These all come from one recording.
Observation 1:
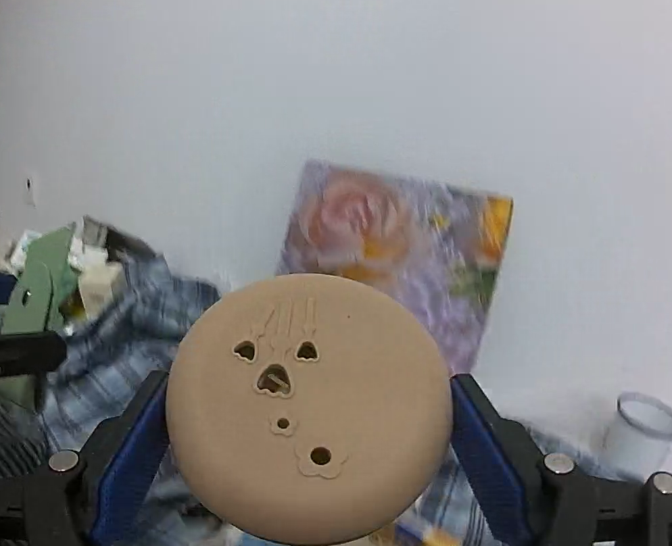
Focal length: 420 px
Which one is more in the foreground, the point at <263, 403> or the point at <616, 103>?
the point at <263, 403>
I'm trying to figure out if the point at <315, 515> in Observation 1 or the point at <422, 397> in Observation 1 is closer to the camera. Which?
the point at <315, 515> in Observation 1
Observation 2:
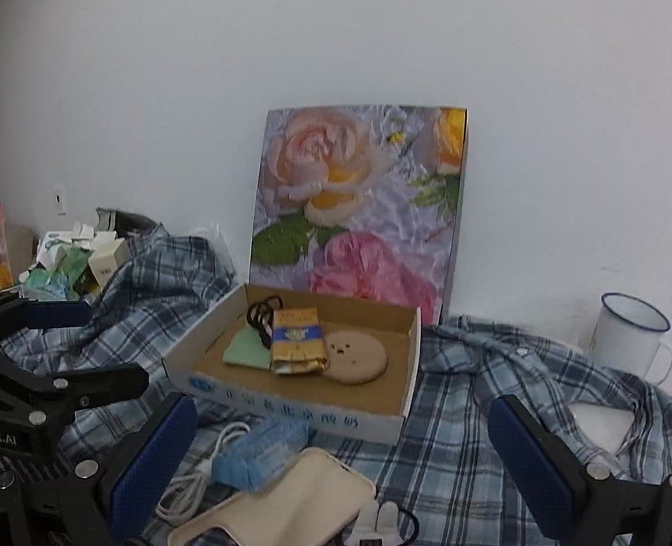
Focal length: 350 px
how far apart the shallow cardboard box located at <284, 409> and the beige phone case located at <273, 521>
~10.6 cm
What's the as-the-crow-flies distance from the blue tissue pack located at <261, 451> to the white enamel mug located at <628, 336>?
~39.8 cm
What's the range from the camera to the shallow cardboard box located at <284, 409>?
~28.0 cm
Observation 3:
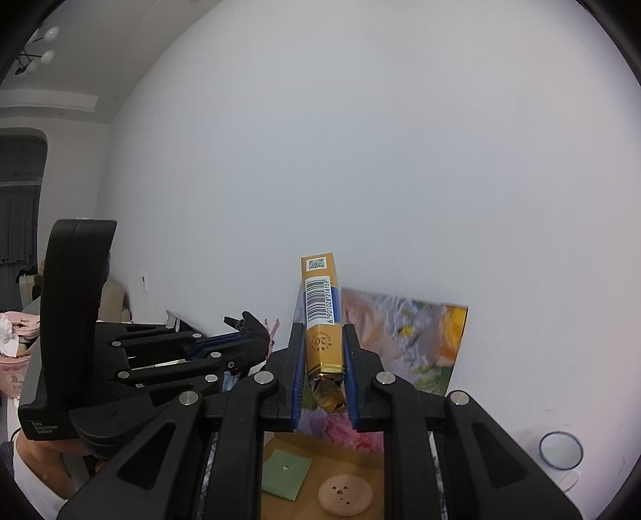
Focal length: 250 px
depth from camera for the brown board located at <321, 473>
~29.6 cm
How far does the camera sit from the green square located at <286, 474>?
~28.3 cm
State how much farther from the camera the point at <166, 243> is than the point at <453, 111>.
~44.8 cm
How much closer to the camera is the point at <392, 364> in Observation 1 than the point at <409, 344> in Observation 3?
23.9 cm
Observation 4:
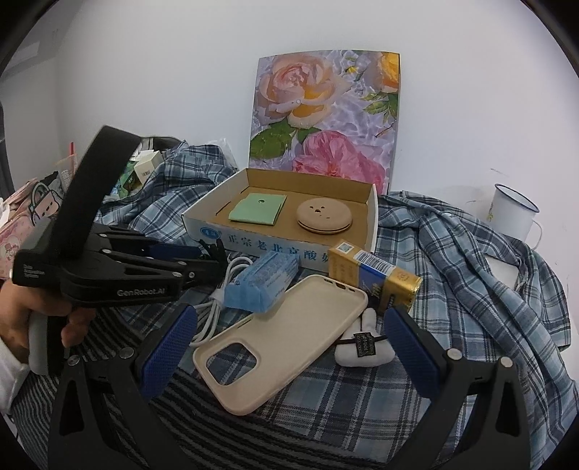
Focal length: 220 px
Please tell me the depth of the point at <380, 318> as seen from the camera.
~18.2 cm
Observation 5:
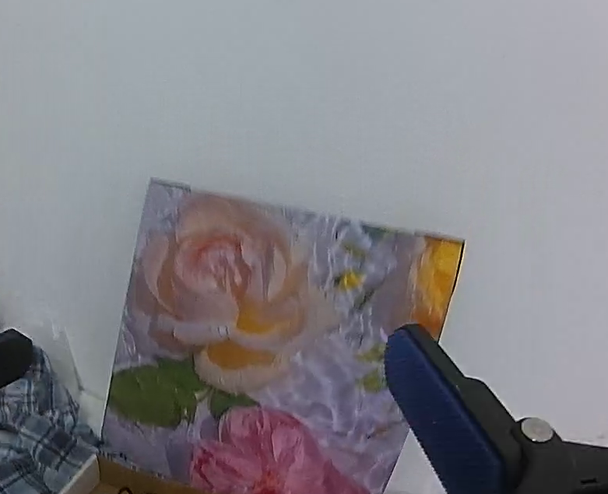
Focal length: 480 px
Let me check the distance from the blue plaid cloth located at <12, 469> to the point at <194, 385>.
~20.6 cm
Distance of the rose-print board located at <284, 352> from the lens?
~41.8 cm
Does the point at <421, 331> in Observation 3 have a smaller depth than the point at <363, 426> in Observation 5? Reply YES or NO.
YES
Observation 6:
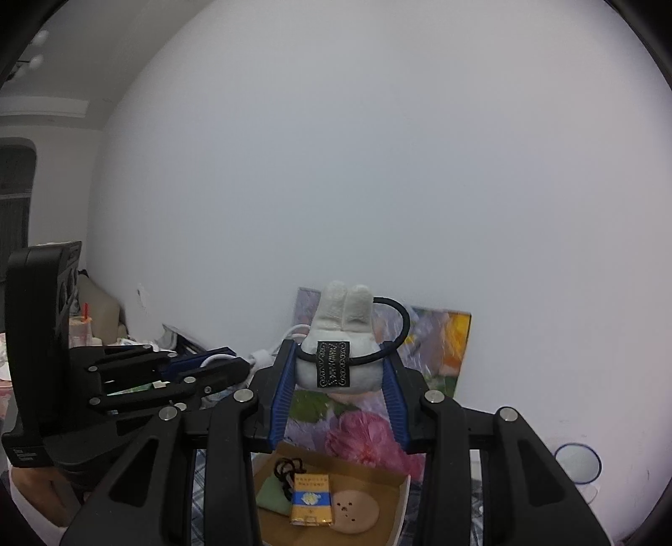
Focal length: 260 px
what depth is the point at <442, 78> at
~31.2 cm
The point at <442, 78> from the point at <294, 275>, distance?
~46.2 cm
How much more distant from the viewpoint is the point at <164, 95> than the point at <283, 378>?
~61.3 cm
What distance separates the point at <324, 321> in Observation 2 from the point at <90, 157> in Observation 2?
~81.1 cm
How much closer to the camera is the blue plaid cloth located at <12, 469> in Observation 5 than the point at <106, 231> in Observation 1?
32.0 cm
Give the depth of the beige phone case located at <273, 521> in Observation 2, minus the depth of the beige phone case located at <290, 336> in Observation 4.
2.5 cm
